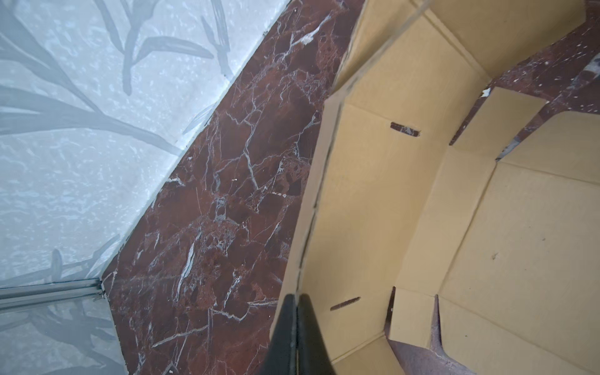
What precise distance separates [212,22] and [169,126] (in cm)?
21.4

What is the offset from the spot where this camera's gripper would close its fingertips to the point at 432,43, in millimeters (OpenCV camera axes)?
(85, -135, 39)

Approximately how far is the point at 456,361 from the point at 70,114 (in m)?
0.613

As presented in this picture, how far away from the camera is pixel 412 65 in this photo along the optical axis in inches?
5.12

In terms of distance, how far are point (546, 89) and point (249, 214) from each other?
40.8cm

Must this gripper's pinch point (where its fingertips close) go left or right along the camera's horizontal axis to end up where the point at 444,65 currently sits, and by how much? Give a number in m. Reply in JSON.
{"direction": "right", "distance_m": 0.103}

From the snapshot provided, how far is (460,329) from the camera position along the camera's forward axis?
211mm

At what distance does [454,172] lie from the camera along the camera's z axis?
0.204m

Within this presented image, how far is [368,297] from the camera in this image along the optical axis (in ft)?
0.678

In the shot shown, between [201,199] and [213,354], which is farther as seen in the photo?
[201,199]

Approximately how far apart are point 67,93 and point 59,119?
44 mm

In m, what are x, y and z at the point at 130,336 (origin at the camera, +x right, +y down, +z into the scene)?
(-0.332, 0.276, 0.415)

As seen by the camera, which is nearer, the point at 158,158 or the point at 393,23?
the point at 393,23

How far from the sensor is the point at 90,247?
48.4cm

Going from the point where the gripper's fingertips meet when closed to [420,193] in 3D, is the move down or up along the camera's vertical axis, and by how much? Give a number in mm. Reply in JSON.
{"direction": "up", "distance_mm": 44}

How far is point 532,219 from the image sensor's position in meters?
0.183

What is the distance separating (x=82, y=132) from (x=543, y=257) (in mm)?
628

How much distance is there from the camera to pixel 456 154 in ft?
0.658

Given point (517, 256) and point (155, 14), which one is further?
point (155, 14)

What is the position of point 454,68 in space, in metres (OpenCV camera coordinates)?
(0.116, -0.082, 0.156)

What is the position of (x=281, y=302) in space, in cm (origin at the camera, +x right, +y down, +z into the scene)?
(-1.0, 6.3, 12.3)

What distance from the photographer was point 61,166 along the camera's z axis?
0.371 m

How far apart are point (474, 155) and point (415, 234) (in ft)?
0.292

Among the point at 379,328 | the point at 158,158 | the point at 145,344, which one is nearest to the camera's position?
the point at 379,328

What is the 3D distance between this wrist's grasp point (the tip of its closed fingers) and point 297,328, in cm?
2.2

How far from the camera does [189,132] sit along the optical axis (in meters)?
0.476

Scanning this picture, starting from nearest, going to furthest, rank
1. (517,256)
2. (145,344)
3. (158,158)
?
(517,256), (145,344), (158,158)
